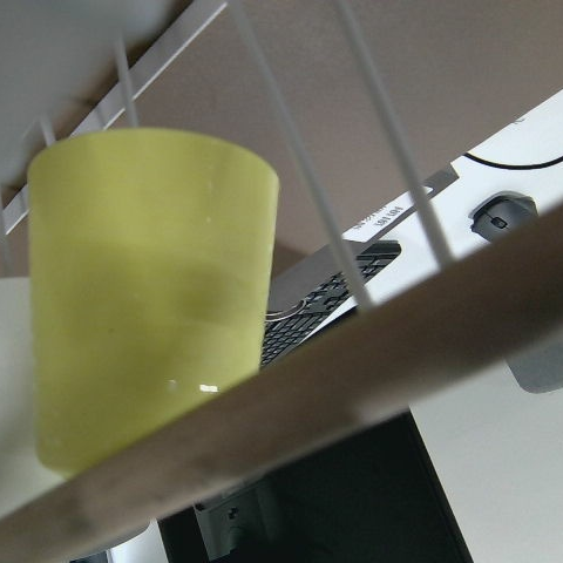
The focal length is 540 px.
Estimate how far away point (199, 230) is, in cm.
13.4
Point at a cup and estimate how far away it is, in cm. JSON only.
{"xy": [153, 219], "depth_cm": 13.2}
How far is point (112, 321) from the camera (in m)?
0.13
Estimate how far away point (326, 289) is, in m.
0.71
